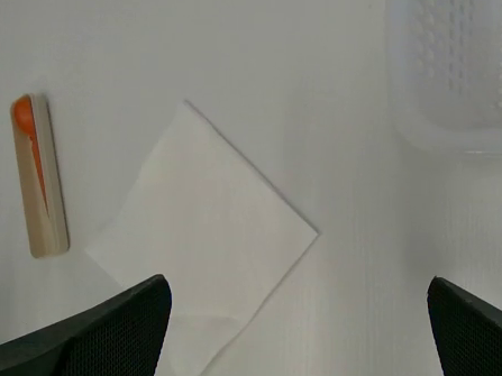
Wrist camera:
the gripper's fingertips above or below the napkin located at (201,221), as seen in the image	Below
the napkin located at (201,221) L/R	Left
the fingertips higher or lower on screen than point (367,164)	Lower
